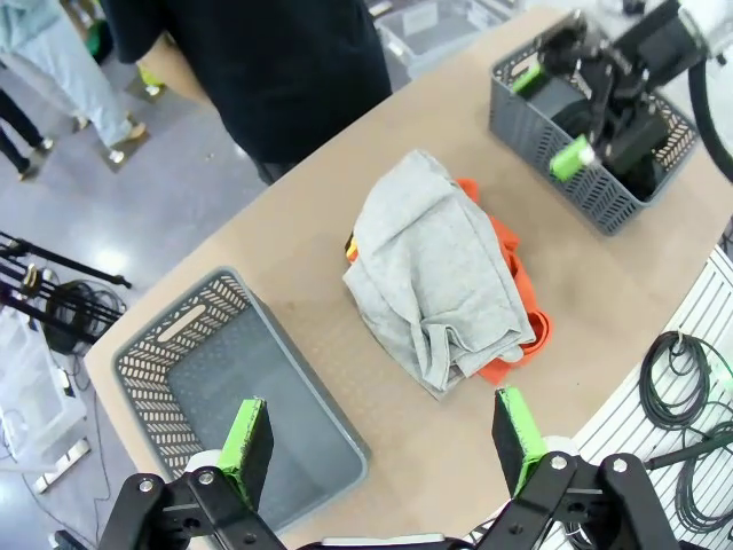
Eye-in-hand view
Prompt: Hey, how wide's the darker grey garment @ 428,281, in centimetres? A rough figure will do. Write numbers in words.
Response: Nineteen centimetres.

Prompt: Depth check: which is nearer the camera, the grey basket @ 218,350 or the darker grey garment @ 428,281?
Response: The darker grey garment.

